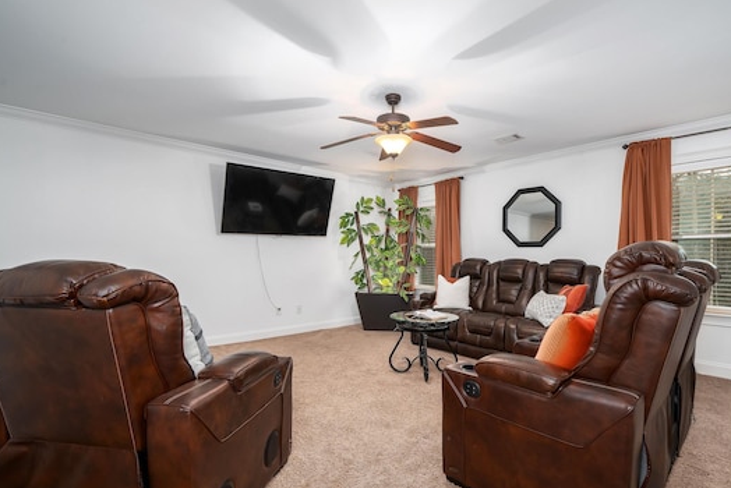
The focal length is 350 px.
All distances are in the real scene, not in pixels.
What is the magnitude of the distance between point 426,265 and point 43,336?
5.22 metres

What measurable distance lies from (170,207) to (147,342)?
3.54 m

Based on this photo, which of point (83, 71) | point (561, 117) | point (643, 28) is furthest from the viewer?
point (561, 117)

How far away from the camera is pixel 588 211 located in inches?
157

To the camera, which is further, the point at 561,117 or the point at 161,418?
the point at 561,117

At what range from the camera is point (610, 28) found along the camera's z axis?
1.96 metres

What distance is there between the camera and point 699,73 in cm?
237

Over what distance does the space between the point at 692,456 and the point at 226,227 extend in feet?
15.4

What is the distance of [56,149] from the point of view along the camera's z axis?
145 inches

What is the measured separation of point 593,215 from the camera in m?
3.94

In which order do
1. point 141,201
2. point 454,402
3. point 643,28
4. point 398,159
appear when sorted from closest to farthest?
point 454,402 < point 643,28 < point 141,201 < point 398,159

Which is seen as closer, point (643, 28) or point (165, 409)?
point (165, 409)

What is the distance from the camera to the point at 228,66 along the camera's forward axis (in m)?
2.54

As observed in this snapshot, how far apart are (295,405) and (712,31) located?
141 inches

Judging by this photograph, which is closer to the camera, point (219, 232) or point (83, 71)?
point (83, 71)

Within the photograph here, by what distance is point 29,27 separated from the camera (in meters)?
2.19

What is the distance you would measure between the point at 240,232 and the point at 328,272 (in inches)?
58.1

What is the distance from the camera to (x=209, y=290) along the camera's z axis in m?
4.49

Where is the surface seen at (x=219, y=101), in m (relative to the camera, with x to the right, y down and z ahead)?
(-1.19, -1.18, 3.13)

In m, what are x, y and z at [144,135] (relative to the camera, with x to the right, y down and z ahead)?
(-2.34, -1.14, 4.07)

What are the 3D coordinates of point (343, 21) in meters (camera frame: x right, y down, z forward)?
(-0.11, -1.21, 2.01)

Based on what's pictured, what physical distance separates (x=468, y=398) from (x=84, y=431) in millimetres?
1393

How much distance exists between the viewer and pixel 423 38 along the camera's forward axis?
2.12m
